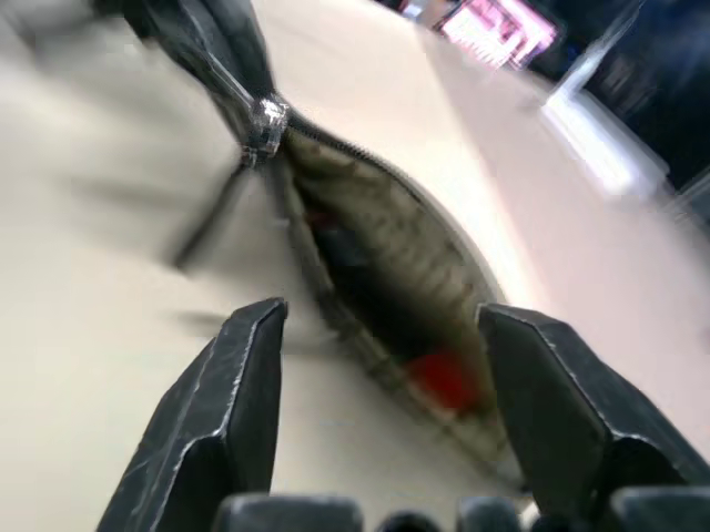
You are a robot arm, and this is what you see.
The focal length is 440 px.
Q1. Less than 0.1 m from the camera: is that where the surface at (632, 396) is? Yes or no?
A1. yes

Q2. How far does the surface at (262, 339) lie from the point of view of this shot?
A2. 0.077 m

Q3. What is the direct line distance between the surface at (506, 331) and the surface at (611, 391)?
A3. 0.025 m

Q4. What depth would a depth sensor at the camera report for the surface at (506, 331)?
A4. 0.088 m

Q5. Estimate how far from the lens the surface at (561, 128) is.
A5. 0.684 m

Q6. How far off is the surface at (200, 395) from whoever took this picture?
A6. 0.064 m

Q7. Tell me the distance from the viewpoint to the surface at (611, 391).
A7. 0.065 m

